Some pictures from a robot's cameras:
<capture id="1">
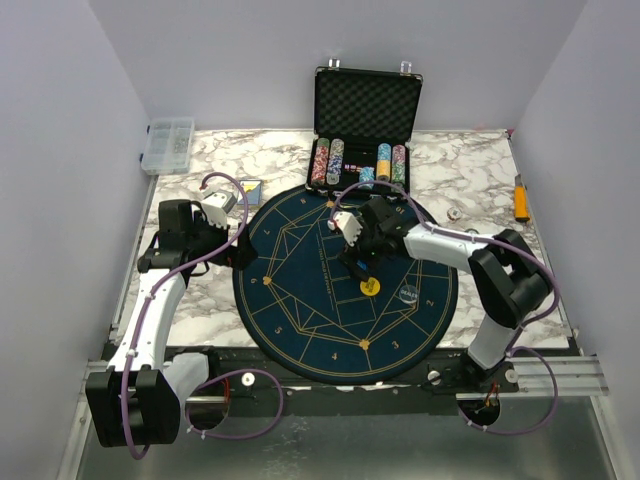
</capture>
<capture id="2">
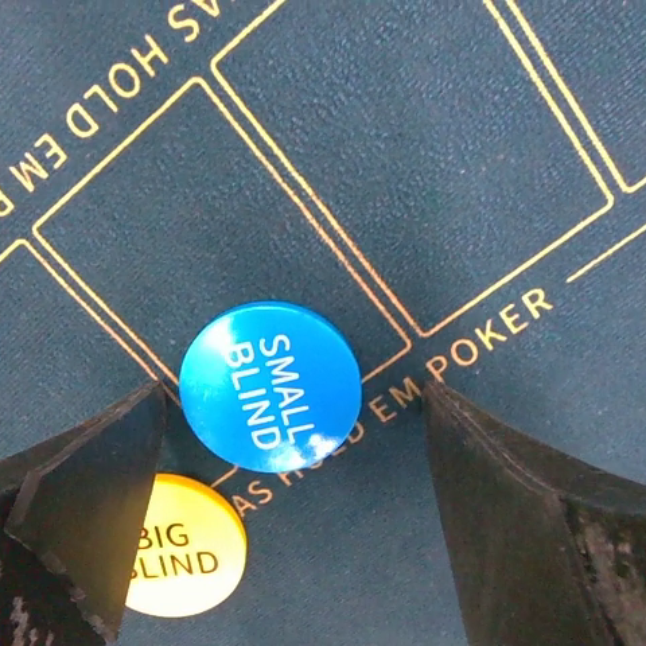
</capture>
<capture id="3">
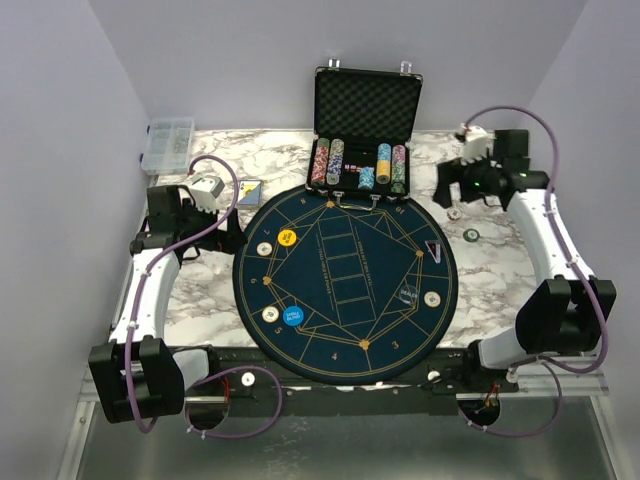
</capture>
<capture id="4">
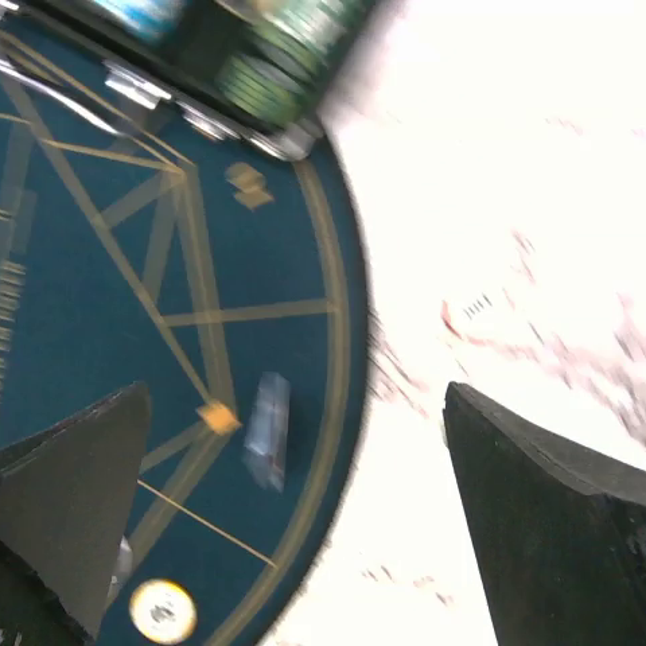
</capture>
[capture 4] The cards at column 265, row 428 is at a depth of 33.0 centimeters.
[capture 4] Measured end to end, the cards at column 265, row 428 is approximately 7.3 centimeters.
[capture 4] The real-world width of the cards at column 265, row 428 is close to 2.5 centimeters.
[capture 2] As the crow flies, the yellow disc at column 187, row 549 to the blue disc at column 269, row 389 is 6.1 centimeters.
